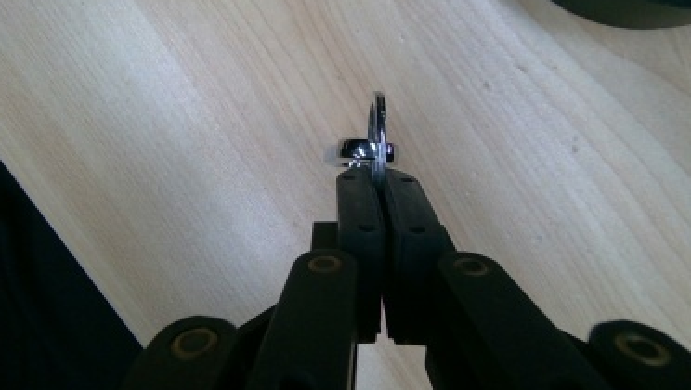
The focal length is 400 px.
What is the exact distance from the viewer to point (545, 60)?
168 mm

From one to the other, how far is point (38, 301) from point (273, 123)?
18.1cm

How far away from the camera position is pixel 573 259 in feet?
0.59

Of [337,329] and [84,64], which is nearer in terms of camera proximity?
[337,329]

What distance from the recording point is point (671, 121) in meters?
0.17

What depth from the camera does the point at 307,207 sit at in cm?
17.8

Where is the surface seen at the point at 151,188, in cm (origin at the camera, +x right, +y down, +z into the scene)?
(-8.6, -0.3, 17.7)

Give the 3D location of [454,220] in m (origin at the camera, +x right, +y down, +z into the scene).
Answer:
(0.048, 0.011, 0.178)

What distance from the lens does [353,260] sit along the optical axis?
7.7 centimetres

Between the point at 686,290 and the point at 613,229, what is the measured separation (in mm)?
45

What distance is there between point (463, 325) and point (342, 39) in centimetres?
13.6

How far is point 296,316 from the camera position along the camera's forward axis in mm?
62

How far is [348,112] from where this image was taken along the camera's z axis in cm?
17.2

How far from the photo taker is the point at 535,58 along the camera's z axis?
0.551 feet

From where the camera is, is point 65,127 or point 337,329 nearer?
point 337,329

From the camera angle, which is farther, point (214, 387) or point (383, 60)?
point (383, 60)

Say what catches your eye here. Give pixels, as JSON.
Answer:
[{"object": "small metal ring", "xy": [376, 132]}]

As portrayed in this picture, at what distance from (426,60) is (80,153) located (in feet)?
0.51
